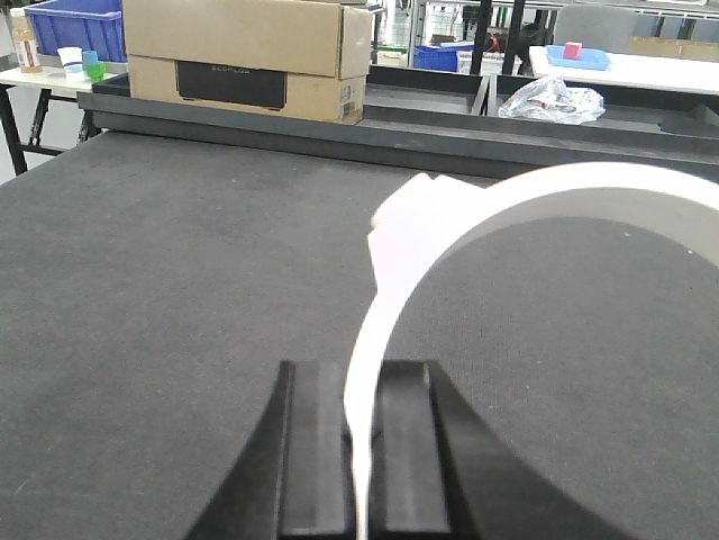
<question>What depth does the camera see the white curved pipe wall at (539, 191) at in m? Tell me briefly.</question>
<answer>It's about 0.141 m away.</answer>
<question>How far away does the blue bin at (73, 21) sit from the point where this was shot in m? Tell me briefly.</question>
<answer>I'd estimate 1.794 m.</answer>
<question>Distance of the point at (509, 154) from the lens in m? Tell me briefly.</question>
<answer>Roughly 1.065 m.</answer>
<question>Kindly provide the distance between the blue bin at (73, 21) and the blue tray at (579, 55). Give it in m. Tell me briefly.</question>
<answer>Approximately 1.871 m.</answer>
